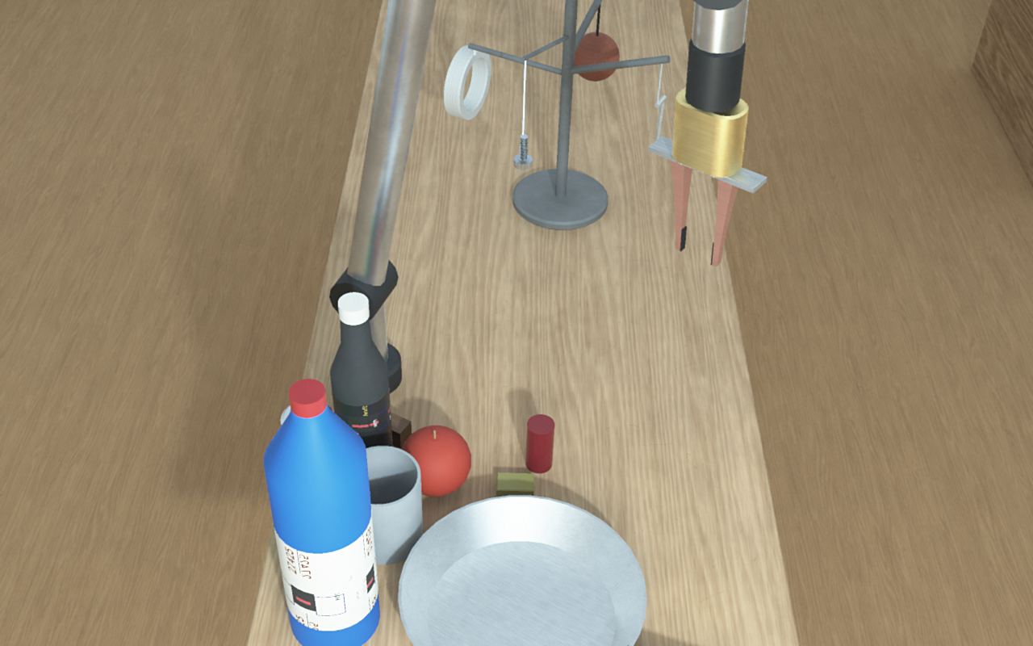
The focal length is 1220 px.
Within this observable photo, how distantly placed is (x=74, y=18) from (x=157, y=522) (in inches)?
74.35

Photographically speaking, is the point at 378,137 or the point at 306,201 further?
the point at 306,201

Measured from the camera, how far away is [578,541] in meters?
1.26

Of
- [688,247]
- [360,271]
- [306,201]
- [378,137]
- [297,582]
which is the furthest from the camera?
[306,201]

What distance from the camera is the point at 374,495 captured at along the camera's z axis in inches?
51.06

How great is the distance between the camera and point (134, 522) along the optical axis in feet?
6.80

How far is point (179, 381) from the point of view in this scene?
233.1cm

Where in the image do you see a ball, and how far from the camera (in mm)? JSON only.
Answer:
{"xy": [595, 54], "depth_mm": 1651}

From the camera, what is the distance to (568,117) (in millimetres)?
1638

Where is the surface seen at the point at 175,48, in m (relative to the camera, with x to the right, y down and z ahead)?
(-0.919, -0.739, 3.291)

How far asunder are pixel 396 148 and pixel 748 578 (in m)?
0.56

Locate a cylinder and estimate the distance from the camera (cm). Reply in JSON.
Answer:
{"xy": [540, 443], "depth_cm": 132.0}

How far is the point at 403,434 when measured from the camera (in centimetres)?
137.0

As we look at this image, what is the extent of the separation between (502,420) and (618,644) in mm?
334

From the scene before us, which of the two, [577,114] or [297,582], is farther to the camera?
[577,114]

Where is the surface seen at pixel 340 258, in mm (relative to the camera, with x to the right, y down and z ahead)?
(-235, -86, 1631)

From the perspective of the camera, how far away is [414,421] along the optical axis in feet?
4.62

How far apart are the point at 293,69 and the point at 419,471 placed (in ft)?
7.26

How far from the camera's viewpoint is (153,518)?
2.08m
